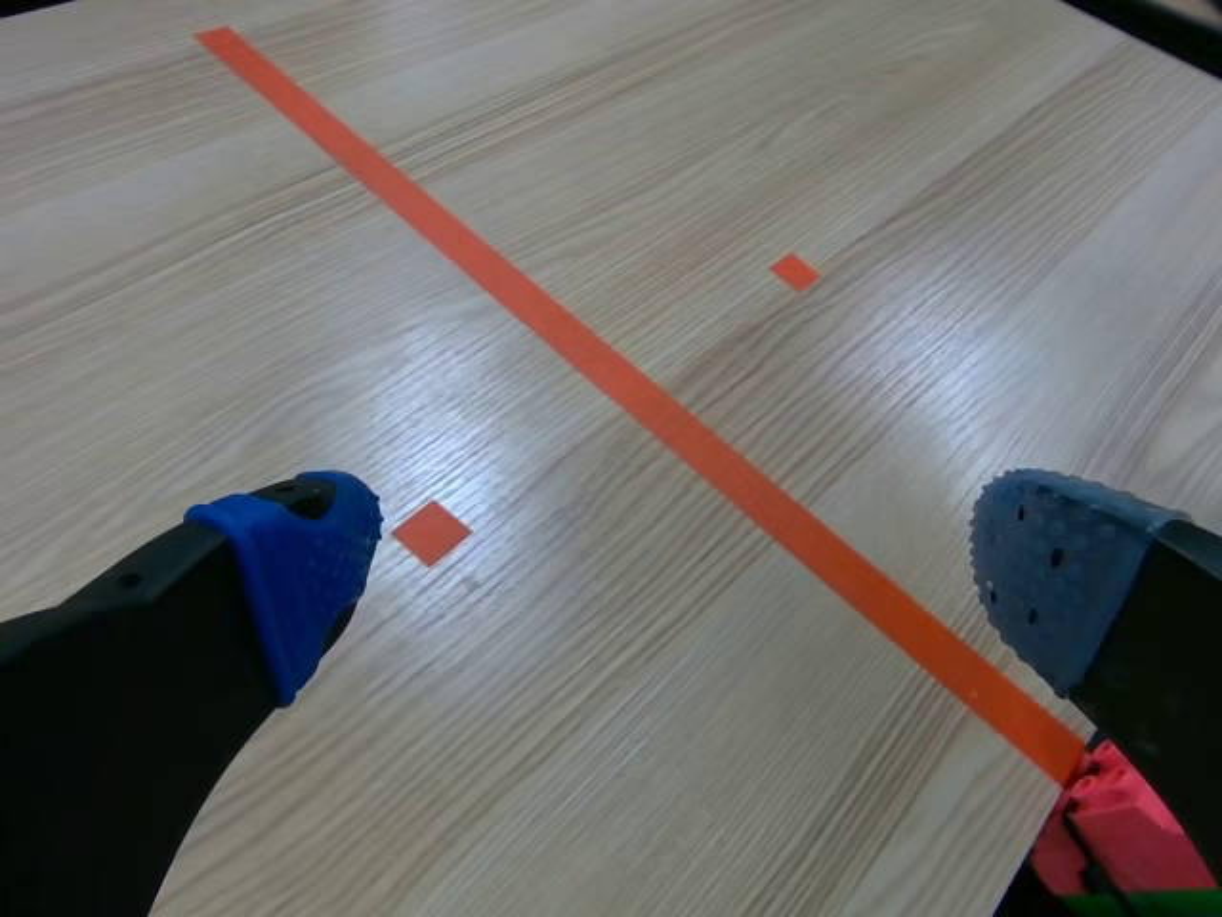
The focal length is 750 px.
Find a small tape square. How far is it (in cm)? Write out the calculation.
Position in the image: (434, 533)
Endpoints: (410, 554), (449, 514)
Size in pixels = sqrt((449 - 410)**2 + (554 - 514)**2) = 56 px
Real size ~ 1.9 cm
Depth = focal length * real size / size in pixels = 750 * 1.9 / 56 = 25.4 cm
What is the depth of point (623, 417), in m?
0.30
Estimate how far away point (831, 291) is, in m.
0.36
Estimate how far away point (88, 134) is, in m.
0.35
